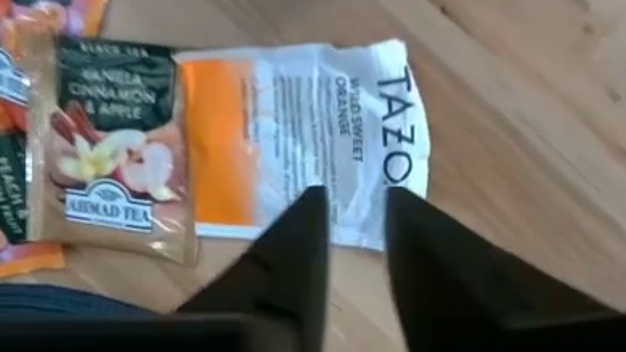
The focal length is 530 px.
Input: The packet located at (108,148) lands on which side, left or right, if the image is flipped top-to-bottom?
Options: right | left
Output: left
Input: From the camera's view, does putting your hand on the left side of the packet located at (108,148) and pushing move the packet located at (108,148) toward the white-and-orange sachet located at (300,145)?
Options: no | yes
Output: yes
